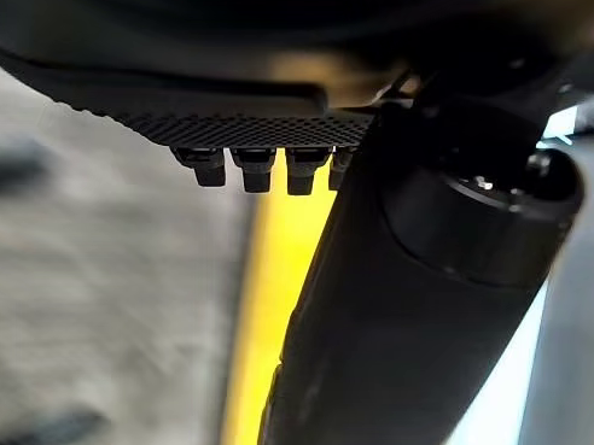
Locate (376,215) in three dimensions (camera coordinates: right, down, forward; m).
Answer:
(0.012, -0.001, 0.055)

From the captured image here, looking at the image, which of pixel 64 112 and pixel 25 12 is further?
pixel 64 112

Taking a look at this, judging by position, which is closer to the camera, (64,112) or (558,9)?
(558,9)

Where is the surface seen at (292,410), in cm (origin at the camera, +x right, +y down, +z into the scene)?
(-0.1, 3.9, 7.7)

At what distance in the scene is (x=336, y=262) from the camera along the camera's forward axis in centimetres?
6.2

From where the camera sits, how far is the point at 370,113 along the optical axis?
69 mm

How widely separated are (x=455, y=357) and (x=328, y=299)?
0.02 metres

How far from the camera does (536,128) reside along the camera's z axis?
5.3 cm

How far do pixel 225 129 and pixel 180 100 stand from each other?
20 mm

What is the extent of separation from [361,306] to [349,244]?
0.035 ft

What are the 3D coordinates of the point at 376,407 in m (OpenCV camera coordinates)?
(0.014, 0.034, 0.067)

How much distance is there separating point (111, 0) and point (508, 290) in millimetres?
66

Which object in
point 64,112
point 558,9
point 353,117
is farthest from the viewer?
point 64,112

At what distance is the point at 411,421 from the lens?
68mm

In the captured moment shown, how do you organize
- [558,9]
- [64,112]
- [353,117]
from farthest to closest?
[64,112]
[353,117]
[558,9]

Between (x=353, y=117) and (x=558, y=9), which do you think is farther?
(x=353, y=117)

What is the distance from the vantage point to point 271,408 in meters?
0.08

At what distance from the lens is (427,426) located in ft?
0.22

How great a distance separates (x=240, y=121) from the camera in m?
0.08

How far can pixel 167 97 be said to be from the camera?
0.204ft

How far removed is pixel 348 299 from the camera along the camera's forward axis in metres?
0.06

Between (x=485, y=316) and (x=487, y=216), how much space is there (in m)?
0.02

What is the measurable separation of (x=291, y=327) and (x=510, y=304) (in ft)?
0.13
